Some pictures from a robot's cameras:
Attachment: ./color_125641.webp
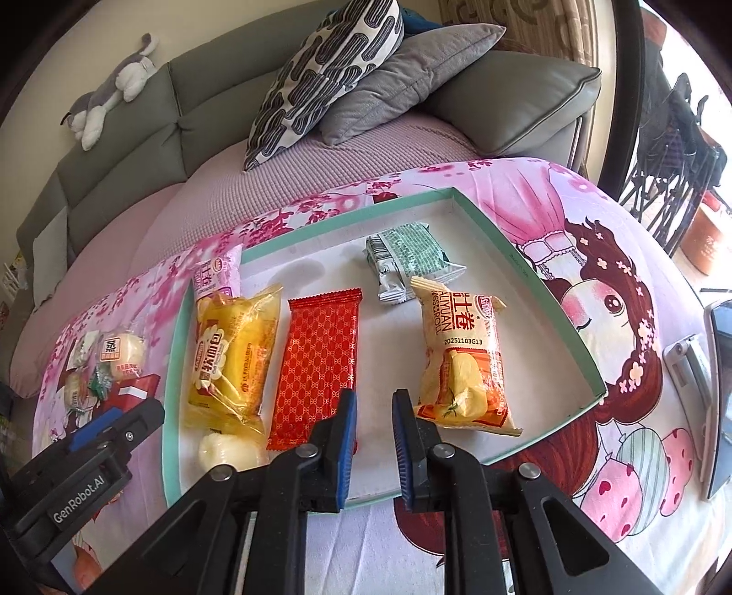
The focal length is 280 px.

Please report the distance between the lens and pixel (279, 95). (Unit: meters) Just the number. 0.345
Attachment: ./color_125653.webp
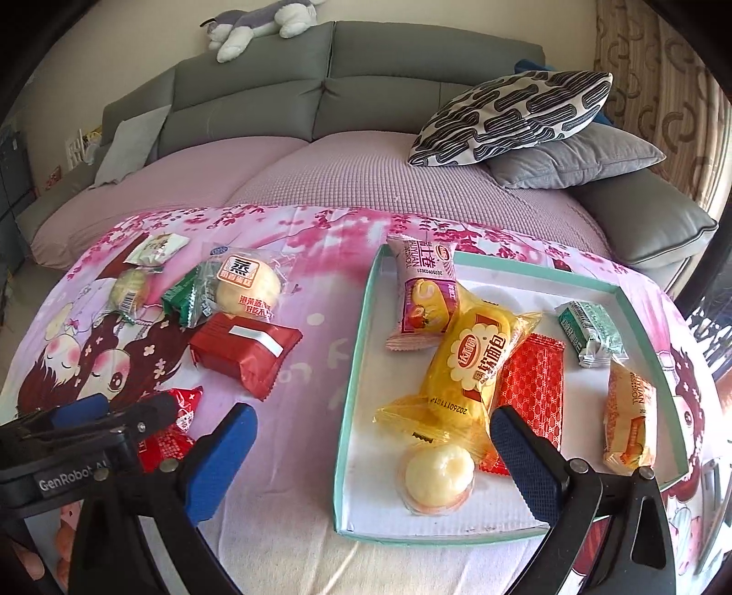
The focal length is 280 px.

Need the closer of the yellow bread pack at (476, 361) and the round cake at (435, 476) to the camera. round cake
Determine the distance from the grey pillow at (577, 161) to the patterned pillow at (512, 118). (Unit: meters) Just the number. 0.154
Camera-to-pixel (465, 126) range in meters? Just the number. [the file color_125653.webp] 0.385
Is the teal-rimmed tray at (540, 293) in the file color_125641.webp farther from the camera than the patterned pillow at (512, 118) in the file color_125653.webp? no
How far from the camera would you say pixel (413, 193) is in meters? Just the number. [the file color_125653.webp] 0.397
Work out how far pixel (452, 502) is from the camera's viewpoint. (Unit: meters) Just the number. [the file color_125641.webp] 0.057
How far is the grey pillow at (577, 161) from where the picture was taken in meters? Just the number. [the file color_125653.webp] 0.348
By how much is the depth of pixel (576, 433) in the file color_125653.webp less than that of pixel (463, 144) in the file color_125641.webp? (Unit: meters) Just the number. 0.219
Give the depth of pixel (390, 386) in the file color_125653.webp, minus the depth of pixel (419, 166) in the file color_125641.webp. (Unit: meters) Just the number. -0.176
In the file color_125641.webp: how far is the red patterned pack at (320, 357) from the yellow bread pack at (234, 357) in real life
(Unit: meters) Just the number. 0.059
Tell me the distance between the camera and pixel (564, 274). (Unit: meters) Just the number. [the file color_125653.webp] 0.244
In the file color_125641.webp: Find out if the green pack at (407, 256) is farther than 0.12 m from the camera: yes
